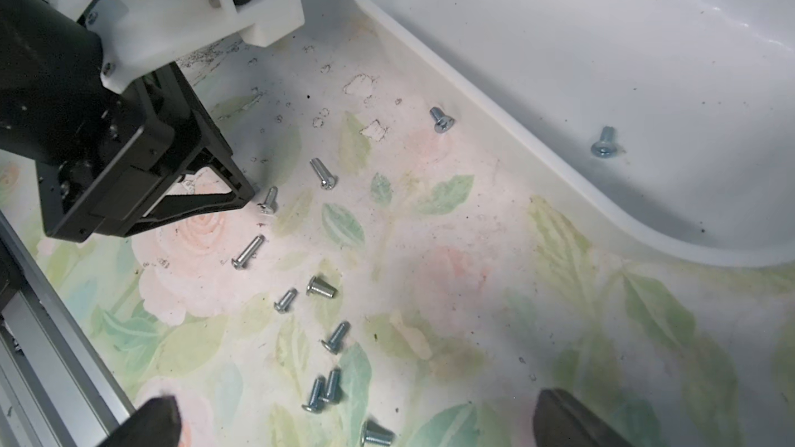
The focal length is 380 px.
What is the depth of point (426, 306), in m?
0.21
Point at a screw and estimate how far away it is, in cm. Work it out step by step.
Position in the image: (238, 261)
Edge pixels: (234, 267), (264, 239)
Size in pixels = √((264 - 234)² + (267 - 239)²) = 41 px
Real size ≈ 2.6 cm
Depth = focal length × real size / size in pixels = 380 × 2.6 / 41 = 24.1 cm
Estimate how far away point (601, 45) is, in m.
0.23
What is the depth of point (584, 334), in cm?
19.1
